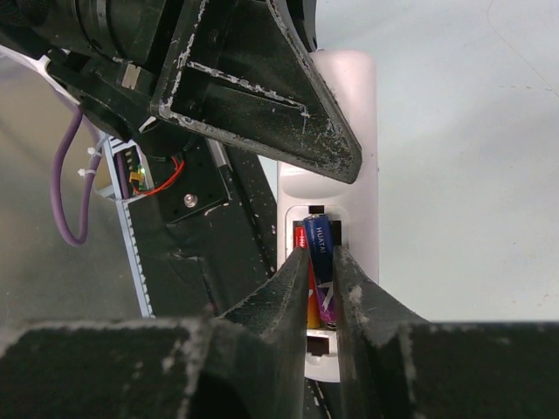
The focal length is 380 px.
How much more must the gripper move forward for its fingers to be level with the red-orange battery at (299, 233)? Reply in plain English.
Only counting the approach direction, the red-orange battery at (299, 233) is forward of the fingertip plane by 1cm.
